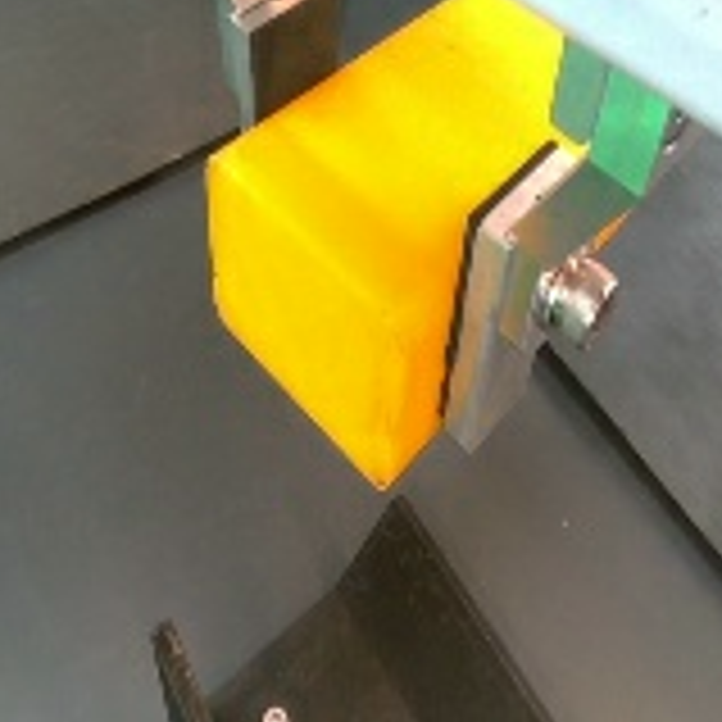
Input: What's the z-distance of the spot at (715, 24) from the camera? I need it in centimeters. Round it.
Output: About 7 centimetres.
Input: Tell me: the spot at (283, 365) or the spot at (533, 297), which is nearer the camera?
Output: Should be the spot at (533, 297).
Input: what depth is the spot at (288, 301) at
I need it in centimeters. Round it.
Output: About 13 centimetres.
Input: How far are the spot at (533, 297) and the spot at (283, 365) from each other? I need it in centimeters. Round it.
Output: Estimated: 5 centimetres.
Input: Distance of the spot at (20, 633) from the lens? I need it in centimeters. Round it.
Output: About 27 centimetres.
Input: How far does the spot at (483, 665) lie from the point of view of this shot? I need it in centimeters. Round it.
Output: 25 centimetres or so.
